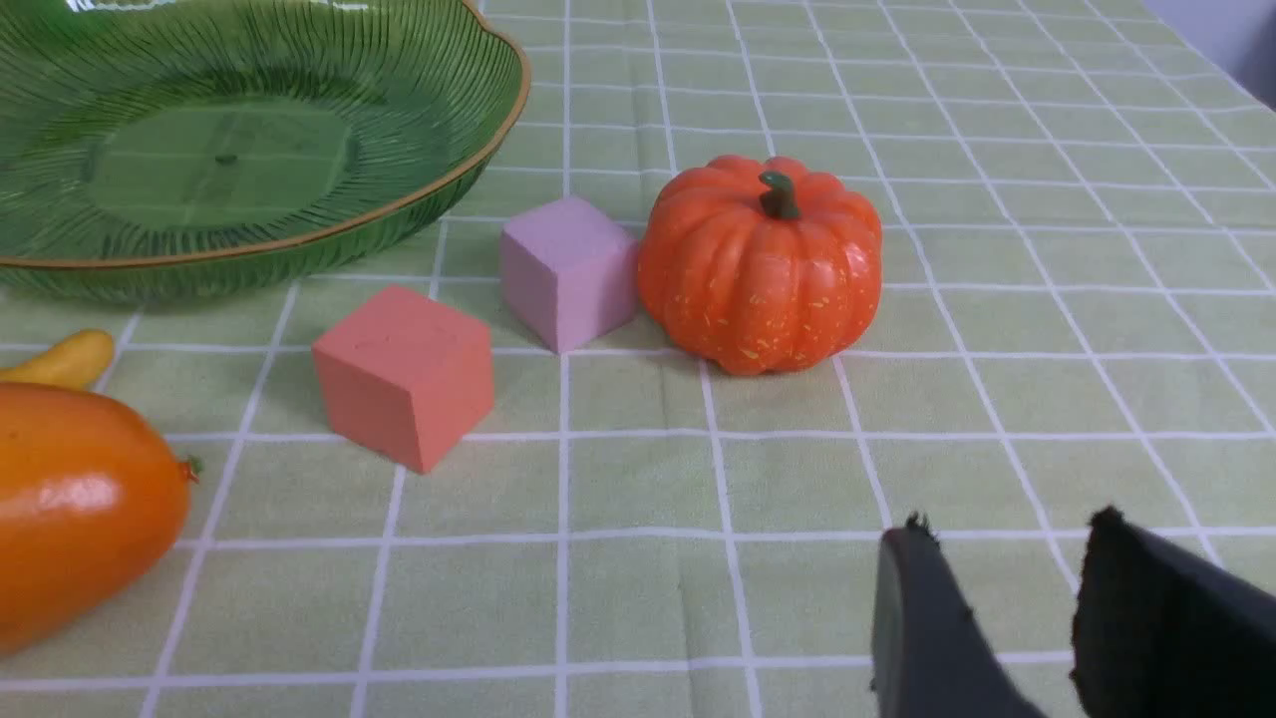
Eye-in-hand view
The horizontal direction the salmon cube seen at <404, 374> must move in the image to reach the pumpkin is right.
The way the salmon cube seen at <404, 374> must go, vertically in the frame, to land at the pumpkin is up.
Shifting the salmon cube seen at <404, 374> onto where the purple cube seen at <569, 269> is means going, along the camera's axes, 42 millimetres right, 34 millimetres up and 40 millimetres forward.
